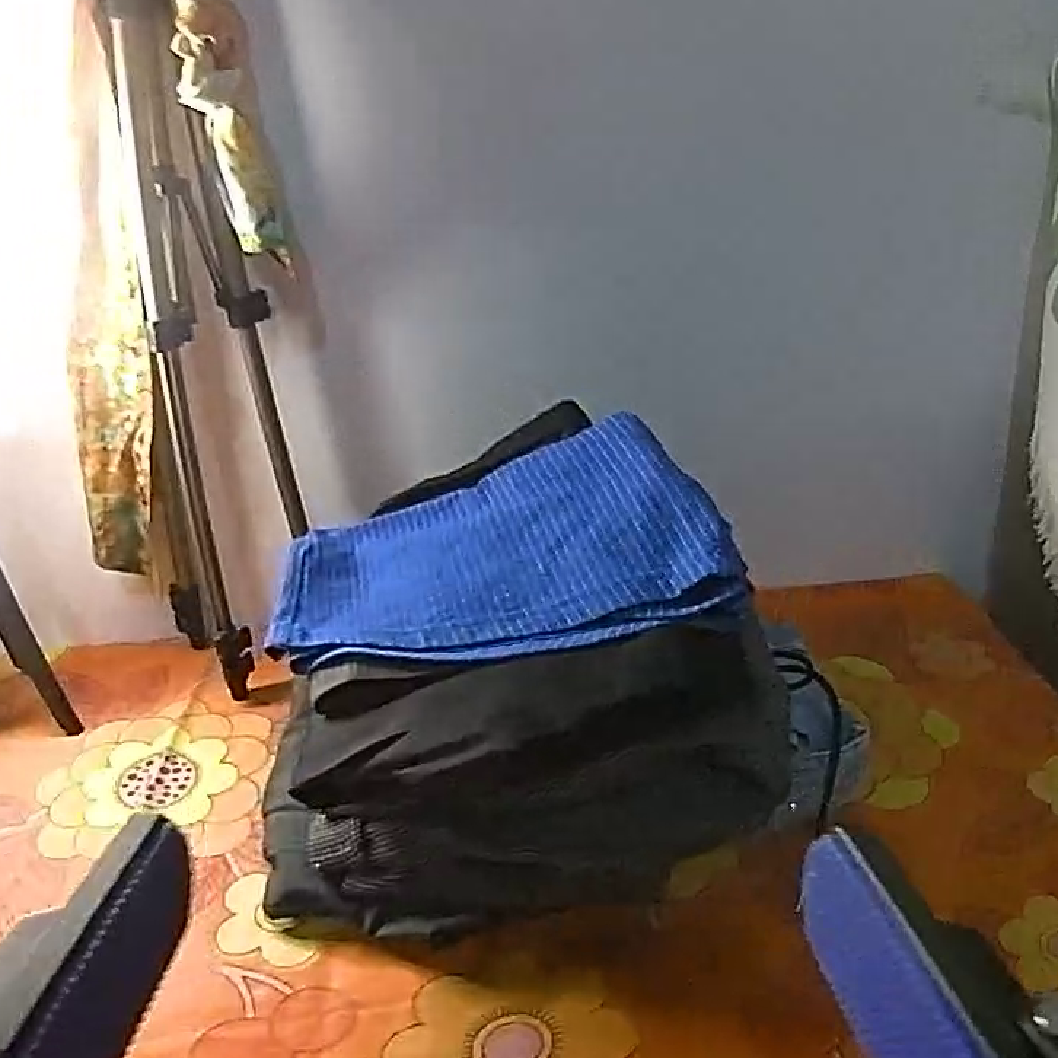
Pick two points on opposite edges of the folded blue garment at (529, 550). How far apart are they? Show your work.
Physical span ≈ 22.0 cm
Edge pixels: (266, 626), (712, 499)
Span in pixels = √((712 - 266)² + (626 - 499)²) = 464 px
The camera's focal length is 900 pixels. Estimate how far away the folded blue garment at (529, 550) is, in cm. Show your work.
Distance = focal length × physical span / span in pixels = 900 × 22.0 / 464 = 42.7 cm
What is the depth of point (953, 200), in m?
0.54
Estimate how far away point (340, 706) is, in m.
0.39
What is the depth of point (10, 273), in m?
0.53
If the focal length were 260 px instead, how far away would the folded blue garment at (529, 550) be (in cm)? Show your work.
Distance = focal length × physical span / span in pixels = 260 × 22.0 / 464 = 12.3 cm
